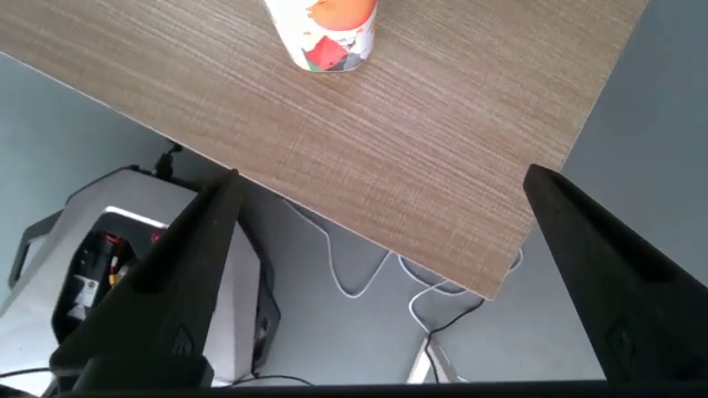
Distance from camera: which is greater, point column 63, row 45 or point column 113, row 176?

The farther one is point column 113, row 176.

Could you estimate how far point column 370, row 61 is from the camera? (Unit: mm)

Point column 370, row 61 sits about 273 mm away.

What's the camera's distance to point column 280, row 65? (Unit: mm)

About 271 mm.

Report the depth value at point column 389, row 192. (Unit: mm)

276 mm.

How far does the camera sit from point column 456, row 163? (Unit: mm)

The depth is 279 mm.

